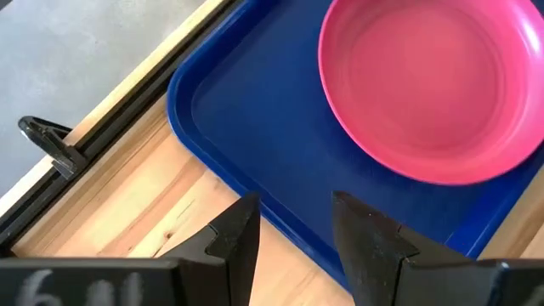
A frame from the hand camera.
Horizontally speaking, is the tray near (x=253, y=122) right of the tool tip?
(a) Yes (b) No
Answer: (b) No
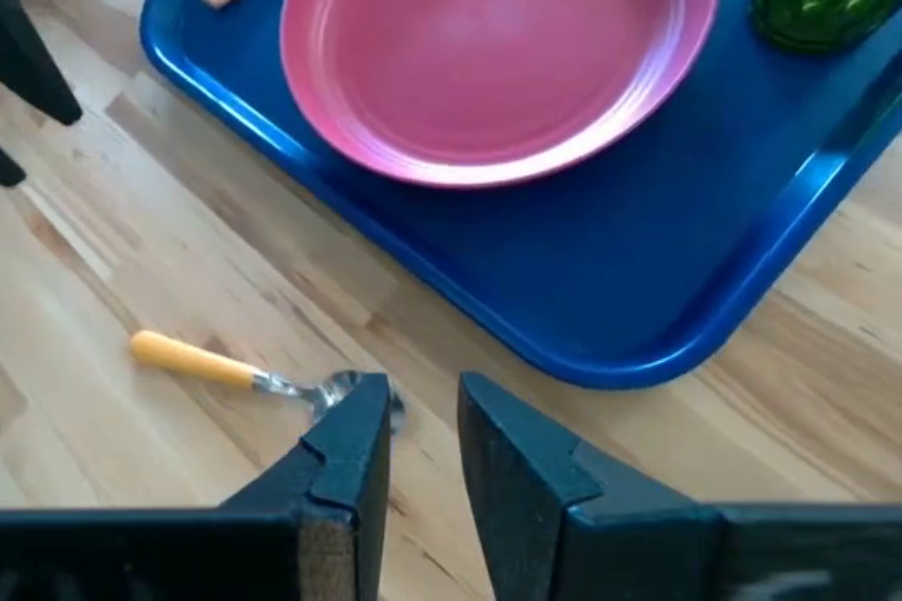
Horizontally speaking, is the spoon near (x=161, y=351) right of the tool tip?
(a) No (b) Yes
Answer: (a) No
